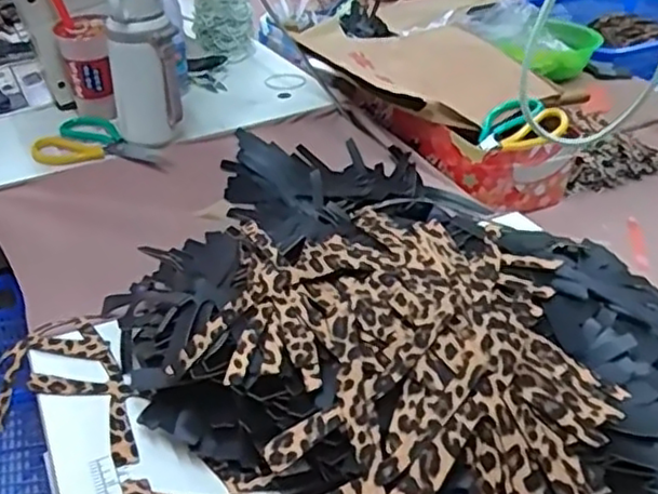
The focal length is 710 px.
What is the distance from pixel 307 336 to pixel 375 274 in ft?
0.294

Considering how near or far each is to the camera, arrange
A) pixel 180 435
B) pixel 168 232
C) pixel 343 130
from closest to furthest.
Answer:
pixel 180 435, pixel 168 232, pixel 343 130

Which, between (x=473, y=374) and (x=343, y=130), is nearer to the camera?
(x=473, y=374)

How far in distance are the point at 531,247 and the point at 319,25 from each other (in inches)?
34.56

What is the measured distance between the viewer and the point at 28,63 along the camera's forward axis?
112.7 cm

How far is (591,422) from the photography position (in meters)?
0.474

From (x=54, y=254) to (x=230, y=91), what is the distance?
0.413m

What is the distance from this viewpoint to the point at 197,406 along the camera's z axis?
20.51 inches

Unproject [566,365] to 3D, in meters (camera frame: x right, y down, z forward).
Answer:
(0.162, 0.081, 0.516)

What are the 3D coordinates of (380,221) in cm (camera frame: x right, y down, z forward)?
(4.6, -2.4, 65.4)

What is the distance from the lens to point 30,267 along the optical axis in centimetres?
77.3

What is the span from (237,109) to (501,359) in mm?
640

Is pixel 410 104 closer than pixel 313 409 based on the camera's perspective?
No

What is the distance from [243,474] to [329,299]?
143 mm

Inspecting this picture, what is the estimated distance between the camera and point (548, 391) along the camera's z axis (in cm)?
48.5

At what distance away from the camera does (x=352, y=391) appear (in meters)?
0.477

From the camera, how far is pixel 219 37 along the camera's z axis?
44.66 inches

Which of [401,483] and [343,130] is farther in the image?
[343,130]

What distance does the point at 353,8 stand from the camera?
1379 mm

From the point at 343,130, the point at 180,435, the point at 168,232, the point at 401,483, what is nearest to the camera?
the point at 401,483

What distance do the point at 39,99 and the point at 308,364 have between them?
764mm

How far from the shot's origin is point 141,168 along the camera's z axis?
0.863 metres

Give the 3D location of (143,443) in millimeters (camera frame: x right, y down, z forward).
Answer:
(-137, 145, 519)
